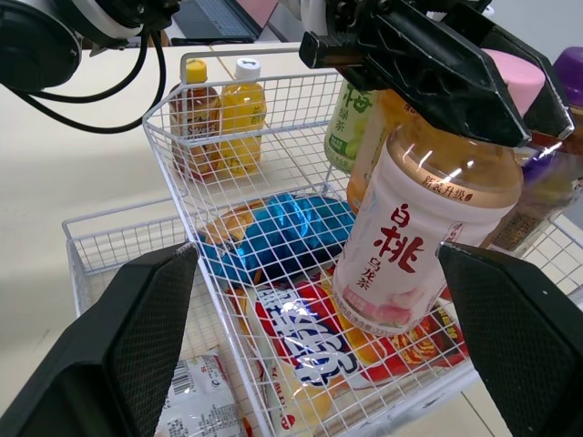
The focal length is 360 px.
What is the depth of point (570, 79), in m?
0.139
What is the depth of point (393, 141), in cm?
14.6
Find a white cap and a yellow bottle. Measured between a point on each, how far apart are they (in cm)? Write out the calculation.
White cap: at (248, 70), depth ≈ 43.4 cm
Yellow bottle: at (243, 99), depth ≈ 44.2 cm
Difference across the image ≈ 3.4 cm
Depth difference = 44.2 - 43.4 = 0.8 cm
Distance = √(difference across the image² + depth difference²) = √(3.4² + 0.8²) = 3.5 cm
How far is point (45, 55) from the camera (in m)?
0.230
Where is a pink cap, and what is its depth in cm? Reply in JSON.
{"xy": [523, 77], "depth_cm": 10.3}
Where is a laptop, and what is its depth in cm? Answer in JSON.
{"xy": [238, 23], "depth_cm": 120.9}
